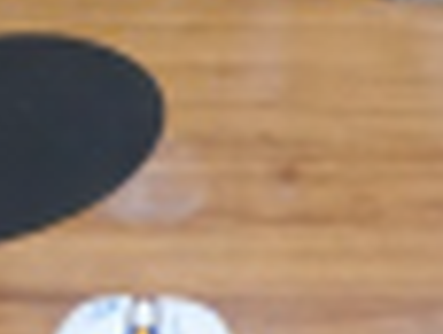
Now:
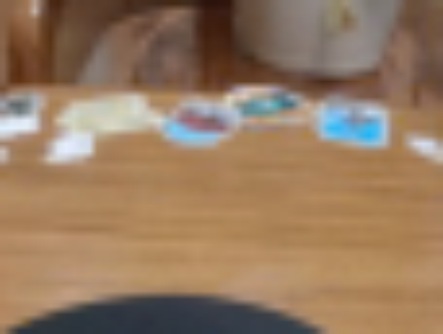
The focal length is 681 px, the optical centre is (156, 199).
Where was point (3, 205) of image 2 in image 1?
out of view
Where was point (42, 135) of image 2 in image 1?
out of view
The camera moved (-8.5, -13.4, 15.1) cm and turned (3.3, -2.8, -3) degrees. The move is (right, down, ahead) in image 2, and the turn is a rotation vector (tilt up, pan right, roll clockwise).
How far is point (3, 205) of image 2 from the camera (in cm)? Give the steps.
Match in image 1: out of view, so can't triangulate
Estimated depth: about 37.5 cm
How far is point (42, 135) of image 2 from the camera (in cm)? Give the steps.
Match in image 1: out of view, so can't triangulate
Estimated depth: about 44.2 cm
